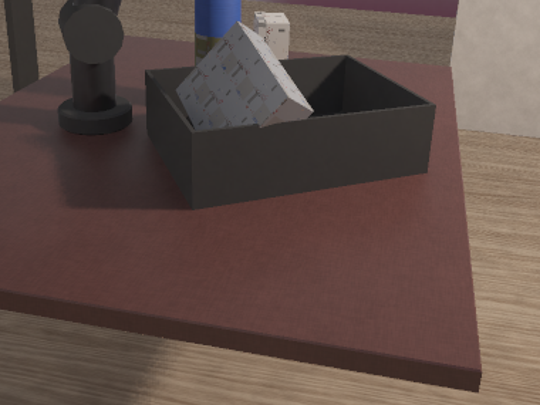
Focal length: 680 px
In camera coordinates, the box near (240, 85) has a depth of 101 cm.
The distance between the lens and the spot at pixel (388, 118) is 104 cm.
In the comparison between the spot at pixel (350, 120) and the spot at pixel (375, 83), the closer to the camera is the spot at pixel (350, 120).
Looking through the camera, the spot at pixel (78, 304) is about 79 cm away.
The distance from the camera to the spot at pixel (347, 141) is 103 cm.
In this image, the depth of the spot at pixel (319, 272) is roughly 86 cm.
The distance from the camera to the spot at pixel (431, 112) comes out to 107 cm.
